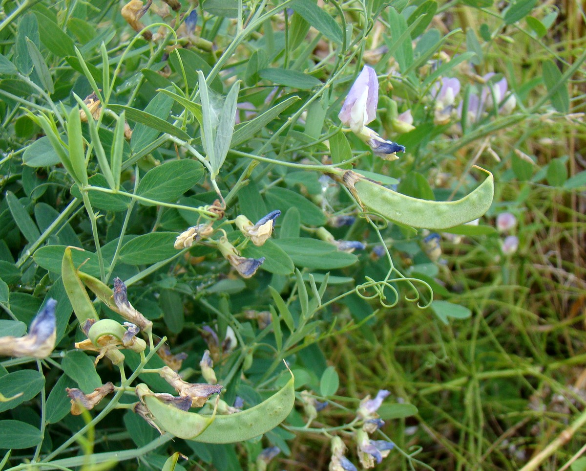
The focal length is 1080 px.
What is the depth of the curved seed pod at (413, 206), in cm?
26.9
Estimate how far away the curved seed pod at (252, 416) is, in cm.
26.4
